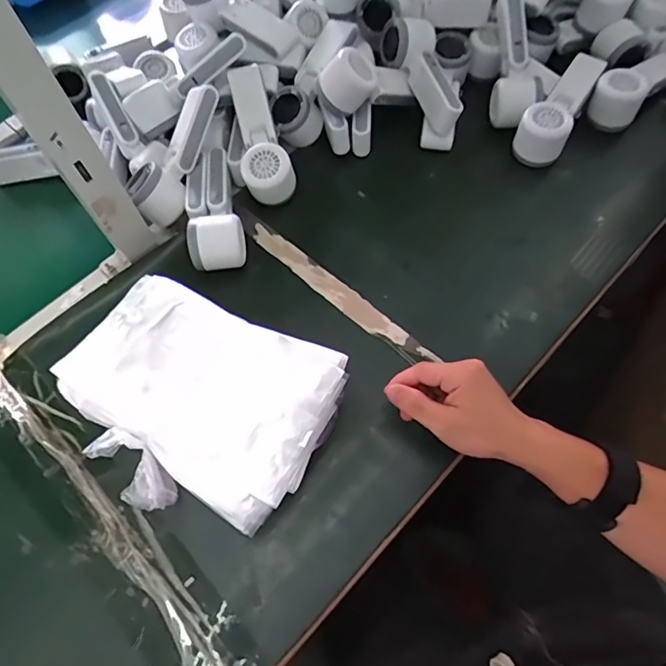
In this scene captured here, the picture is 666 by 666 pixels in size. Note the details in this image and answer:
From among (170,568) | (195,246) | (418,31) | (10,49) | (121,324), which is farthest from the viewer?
(418,31)

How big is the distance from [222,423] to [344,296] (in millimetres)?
198

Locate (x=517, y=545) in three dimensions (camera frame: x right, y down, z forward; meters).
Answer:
(0.246, 0.284, 0.668)

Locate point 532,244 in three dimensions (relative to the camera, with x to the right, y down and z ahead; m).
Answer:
(0.232, -0.103, 0.581)

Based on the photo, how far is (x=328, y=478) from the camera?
1.505 ft

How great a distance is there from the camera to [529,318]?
52.6cm

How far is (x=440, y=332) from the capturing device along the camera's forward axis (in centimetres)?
56.9

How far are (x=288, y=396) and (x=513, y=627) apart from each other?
0.35 metres

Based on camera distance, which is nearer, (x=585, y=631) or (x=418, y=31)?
(x=585, y=631)

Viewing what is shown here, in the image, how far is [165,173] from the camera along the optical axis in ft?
1.88

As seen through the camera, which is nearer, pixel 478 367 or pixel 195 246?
pixel 478 367

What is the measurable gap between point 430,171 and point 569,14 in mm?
312

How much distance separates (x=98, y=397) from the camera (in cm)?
44.8

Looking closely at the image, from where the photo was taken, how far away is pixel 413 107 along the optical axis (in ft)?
2.09

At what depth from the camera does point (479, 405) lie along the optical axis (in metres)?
0.42

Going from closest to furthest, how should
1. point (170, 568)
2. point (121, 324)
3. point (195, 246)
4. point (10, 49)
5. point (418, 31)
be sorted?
point (10, 49) < point (170, 568) < point (121, 324) < point (195, 246) < point (418, 31)

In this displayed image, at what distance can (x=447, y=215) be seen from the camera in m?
0.60

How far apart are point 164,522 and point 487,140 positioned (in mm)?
566

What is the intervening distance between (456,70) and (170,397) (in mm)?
537

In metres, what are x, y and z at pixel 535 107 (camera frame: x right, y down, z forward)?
(0.237, -0.264, 0.587)

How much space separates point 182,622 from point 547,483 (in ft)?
1.08

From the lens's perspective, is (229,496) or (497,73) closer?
(229,496)

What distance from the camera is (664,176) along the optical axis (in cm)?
62.0
